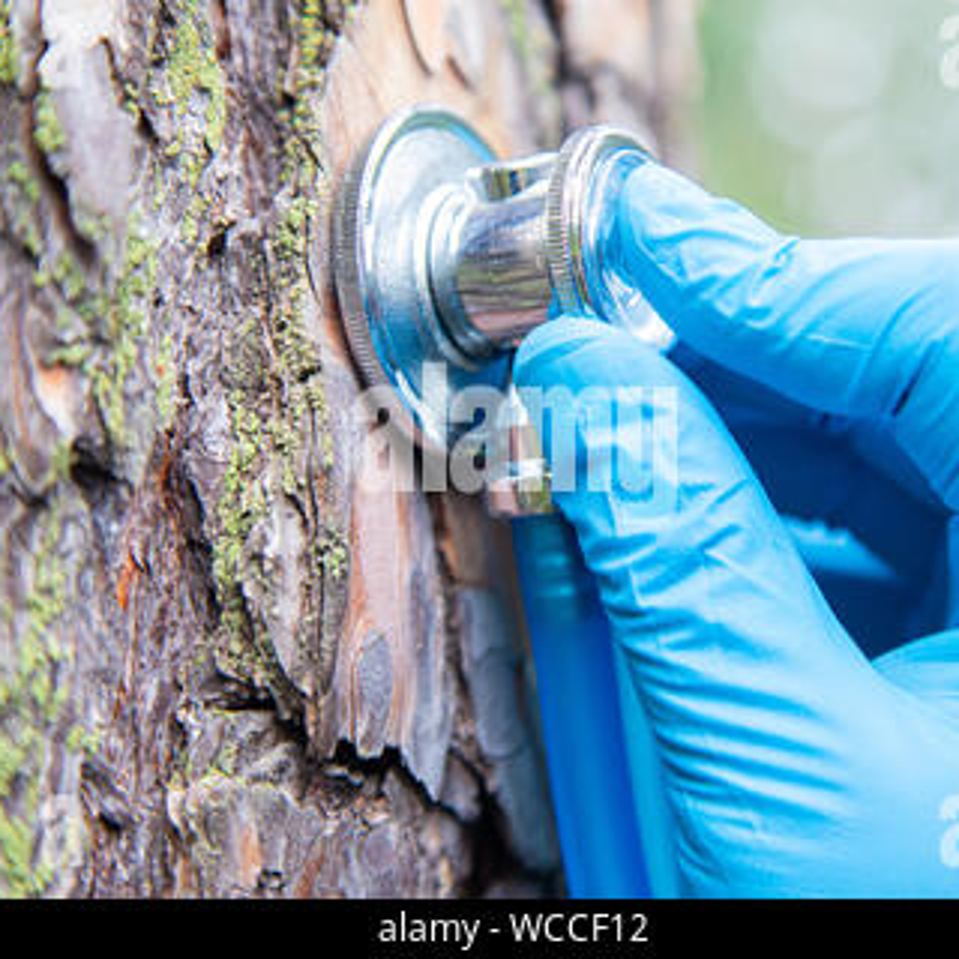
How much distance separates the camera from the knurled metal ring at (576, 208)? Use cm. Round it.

About 15 cm.

